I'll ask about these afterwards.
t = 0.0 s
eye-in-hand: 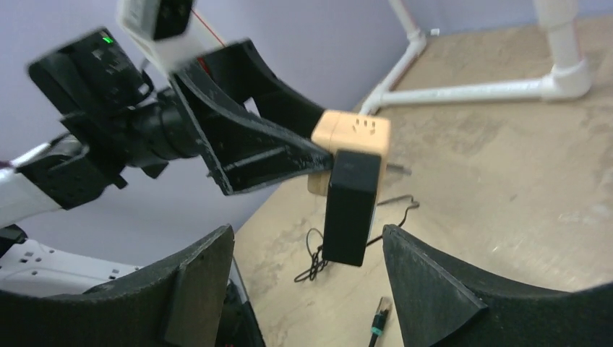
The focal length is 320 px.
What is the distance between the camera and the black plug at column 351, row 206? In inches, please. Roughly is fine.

8 inches

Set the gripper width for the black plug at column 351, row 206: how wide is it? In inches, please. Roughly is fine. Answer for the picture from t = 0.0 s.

1 inch

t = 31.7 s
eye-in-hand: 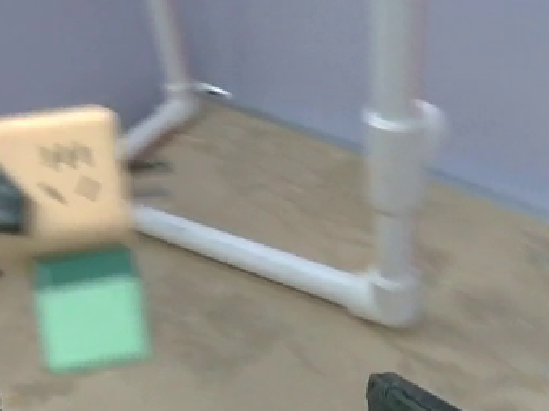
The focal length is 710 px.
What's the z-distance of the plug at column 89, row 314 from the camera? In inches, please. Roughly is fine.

10 inches

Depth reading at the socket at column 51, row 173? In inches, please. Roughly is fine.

11 inches

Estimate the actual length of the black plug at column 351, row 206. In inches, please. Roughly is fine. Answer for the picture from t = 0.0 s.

3 inches

